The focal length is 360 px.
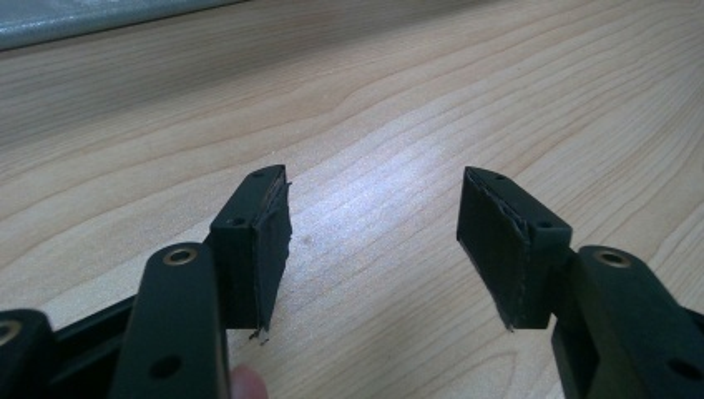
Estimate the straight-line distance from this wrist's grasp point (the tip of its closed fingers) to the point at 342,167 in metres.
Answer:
0.044

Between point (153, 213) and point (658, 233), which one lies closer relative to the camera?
point (153, 213)

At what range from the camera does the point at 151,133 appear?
137 millimetres

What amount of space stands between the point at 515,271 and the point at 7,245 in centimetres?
14.4

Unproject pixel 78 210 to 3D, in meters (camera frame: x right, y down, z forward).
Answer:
(-0.091, 0.003, 0.118)

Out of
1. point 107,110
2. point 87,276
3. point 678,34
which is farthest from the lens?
point 678,34

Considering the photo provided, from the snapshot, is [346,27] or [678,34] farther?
[678,34]

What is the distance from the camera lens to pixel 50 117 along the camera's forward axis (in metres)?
0.130

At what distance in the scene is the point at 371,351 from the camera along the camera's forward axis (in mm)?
120

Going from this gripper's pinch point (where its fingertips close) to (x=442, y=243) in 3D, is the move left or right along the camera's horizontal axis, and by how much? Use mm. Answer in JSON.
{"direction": "right", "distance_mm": 32}

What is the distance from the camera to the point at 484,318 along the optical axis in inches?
5.31

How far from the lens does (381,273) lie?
13.3 centimetres

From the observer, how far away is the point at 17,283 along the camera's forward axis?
0.347ft

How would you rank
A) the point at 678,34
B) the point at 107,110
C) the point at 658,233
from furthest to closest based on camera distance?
the point at 678,34 → the point at 658,233 → the point at 107,110

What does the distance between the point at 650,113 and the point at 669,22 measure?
122 mm

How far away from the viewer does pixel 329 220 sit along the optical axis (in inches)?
5.44

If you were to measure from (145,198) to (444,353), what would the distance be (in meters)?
0.118

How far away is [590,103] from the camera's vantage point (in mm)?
210

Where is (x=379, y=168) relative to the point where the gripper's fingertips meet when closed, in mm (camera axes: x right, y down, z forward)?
(7, -9, 47)

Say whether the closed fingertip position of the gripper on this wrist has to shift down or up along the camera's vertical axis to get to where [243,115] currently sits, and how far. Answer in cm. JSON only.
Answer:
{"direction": "up", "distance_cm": 3.0}

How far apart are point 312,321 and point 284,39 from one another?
0.434 ft

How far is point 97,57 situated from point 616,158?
254 millimetres

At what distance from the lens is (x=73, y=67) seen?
141 mm

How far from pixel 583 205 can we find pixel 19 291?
8.70 inches

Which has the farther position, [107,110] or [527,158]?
[527,158]

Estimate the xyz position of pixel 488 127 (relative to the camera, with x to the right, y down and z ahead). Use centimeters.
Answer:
(6.9, -3.7, 18.1)

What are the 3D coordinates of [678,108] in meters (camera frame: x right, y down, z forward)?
(0.209, -0.058, 0.229)
